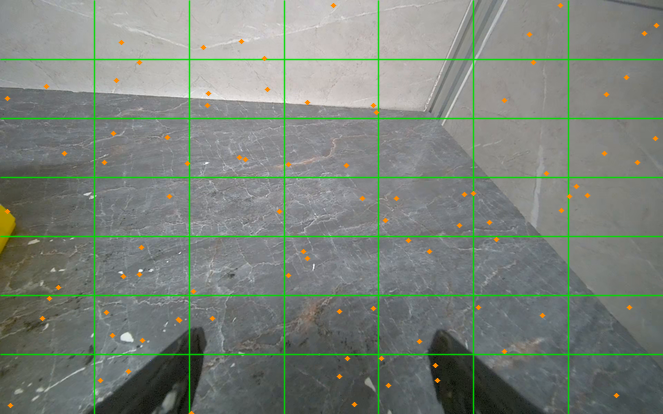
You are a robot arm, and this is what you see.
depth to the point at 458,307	190 mm.
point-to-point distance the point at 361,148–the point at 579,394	291 mm.
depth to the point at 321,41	368 mm.
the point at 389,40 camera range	379 mm.
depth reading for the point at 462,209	272 mm.
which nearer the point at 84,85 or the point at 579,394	The point at 579,394.
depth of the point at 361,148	337 mm.
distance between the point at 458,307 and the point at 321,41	385 mm.
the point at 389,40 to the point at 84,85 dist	493 mm.
